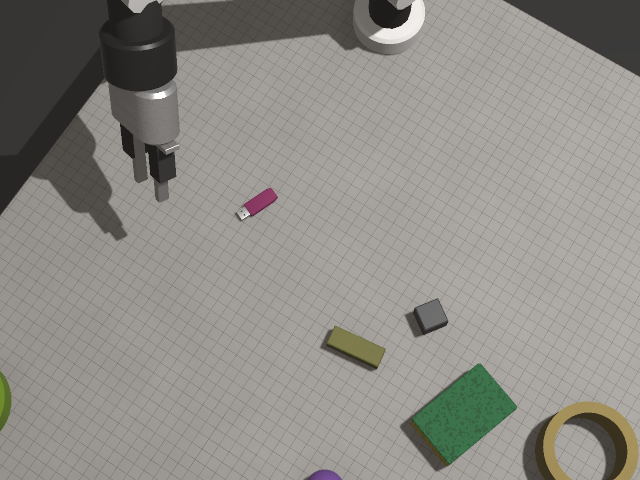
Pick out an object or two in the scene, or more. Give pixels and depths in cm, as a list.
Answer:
- block (355, 347): 121.3 cm

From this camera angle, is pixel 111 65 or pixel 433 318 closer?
pixel 111 65

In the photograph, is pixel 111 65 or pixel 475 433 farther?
pixel 475 433

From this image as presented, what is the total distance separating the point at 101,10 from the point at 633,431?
4.743 feet

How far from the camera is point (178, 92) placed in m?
1.321

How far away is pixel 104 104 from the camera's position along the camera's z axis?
51.86 inches

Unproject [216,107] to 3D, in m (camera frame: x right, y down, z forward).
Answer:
(-0.123, -0.158, 1.315)

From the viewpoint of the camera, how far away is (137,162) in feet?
3.786

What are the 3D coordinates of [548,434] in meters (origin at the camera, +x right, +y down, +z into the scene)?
(0.239, 0.204, 1.158)

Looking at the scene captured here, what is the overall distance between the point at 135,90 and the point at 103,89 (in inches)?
11.61

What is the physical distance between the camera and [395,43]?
1.303 metres

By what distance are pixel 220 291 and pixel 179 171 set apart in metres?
0.153

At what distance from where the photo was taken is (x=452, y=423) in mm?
1177

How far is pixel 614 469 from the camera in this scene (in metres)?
1.187

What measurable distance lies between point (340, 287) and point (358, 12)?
32.9cm

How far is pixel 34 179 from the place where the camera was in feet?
4.237

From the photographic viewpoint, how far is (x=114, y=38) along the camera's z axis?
1025 millimetres

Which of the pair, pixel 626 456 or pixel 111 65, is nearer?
pixel 111 65
